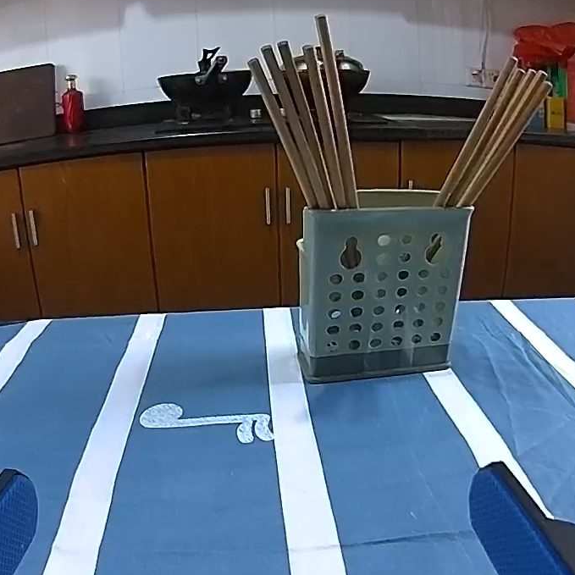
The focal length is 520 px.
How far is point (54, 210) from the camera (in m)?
1.457
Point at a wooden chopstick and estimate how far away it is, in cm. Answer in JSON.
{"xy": [267, 96], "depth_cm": 30.3}
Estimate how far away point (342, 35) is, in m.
1.844
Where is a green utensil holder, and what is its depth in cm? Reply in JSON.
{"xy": [380, 269], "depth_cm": 39.0}
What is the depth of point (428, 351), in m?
0.430
